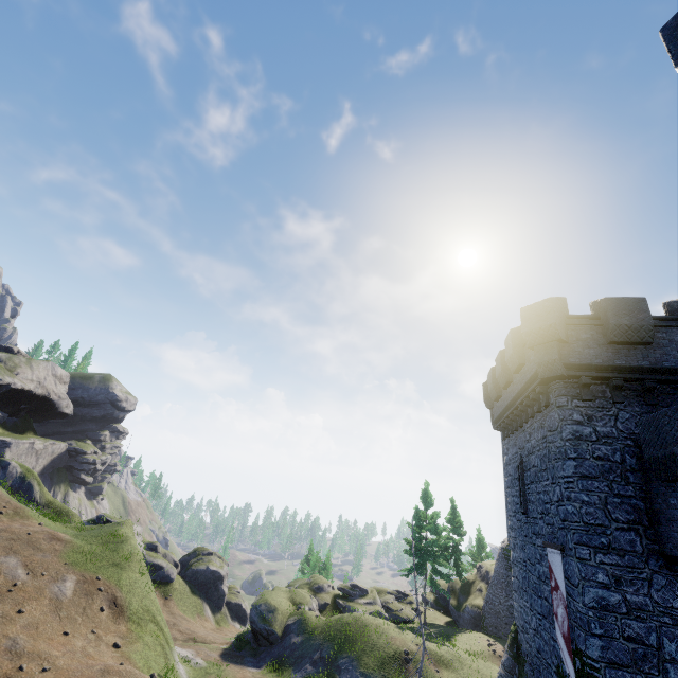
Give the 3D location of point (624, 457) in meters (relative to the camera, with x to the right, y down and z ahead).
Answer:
(9.78, 4.05, 11.62)

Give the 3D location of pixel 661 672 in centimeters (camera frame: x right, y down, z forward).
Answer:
(886, 915, 931)

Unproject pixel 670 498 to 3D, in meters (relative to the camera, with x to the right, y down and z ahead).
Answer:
(9.78, 4.71, 10.02)

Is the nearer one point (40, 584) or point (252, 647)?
point (40, 584)

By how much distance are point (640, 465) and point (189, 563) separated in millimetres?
44127

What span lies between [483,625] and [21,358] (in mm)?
74923

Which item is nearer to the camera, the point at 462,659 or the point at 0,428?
the point at 462,659

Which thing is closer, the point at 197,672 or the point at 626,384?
the point at 626,384

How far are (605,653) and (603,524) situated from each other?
3363mm

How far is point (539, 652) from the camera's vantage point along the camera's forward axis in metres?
13.9

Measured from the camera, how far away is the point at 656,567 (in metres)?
10.2

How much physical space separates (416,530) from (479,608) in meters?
9.01

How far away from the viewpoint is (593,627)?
10039mm

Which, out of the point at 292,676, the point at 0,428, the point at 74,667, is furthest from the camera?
the point at 0,428

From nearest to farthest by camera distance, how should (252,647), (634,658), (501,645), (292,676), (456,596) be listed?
(634,658) → (292,676) → (252,647) → (501,645) → (456,596)

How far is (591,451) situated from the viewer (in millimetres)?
11883

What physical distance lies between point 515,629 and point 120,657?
1821 centimetres

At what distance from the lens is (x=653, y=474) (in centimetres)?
1078

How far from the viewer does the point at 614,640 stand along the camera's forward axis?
32.0 feet

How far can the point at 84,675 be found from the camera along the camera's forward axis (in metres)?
11.5

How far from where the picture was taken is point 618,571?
34.1 feet

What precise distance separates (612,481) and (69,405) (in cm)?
7886

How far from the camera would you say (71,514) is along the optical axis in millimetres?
33469
